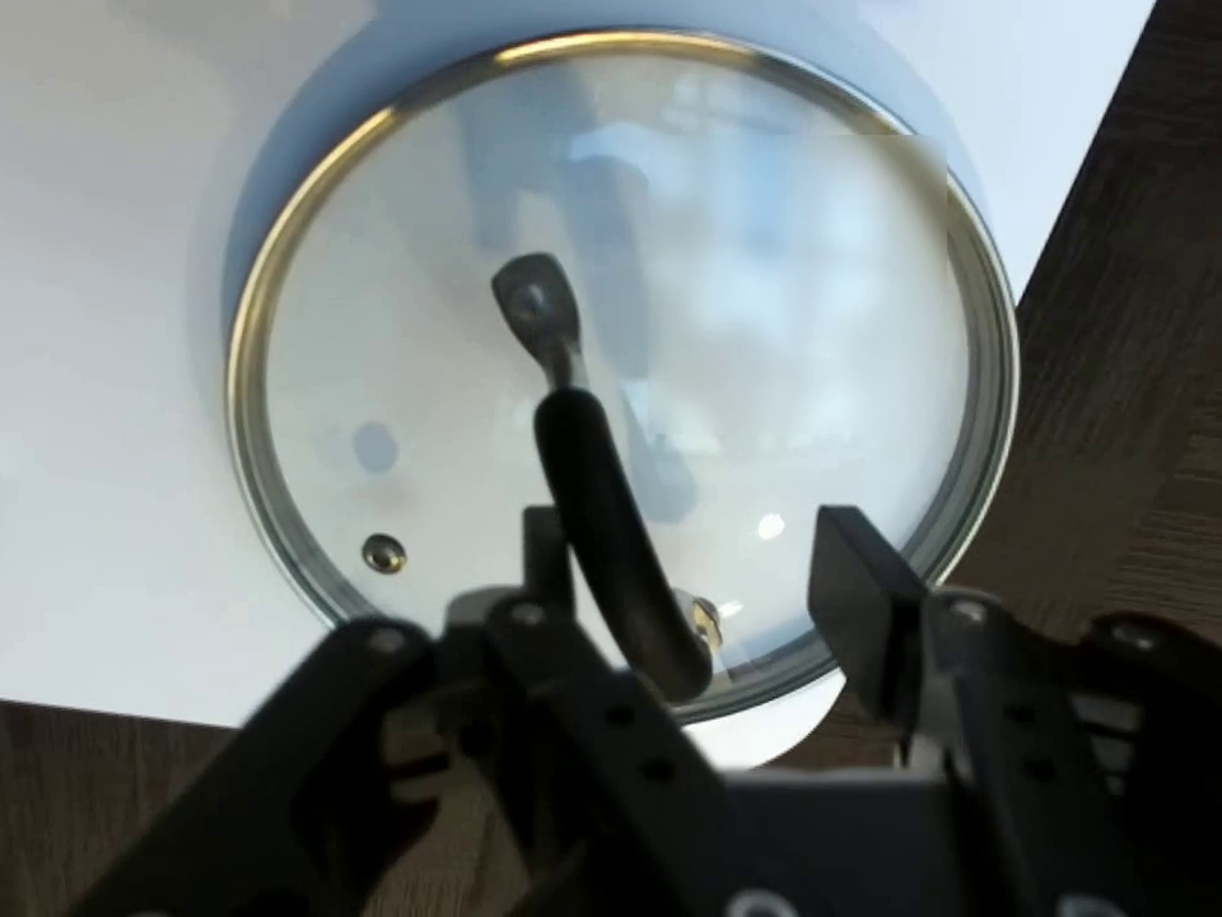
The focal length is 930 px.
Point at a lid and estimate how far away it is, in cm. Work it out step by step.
Position in the image: (759, 227)
Endpoints: (259, 257), (1002, 460)
Span in the image = sqrt((1002 - 259)**2 + (460 - 257)**2) = 770 px
True span ~ 16.0 cm
Distance from the camera = focal length * true span / span in the image = 930 * 16.0 / 770 = 19.3 cm
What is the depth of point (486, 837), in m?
1.165
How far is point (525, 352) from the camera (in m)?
0.191
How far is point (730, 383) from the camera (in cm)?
19.5
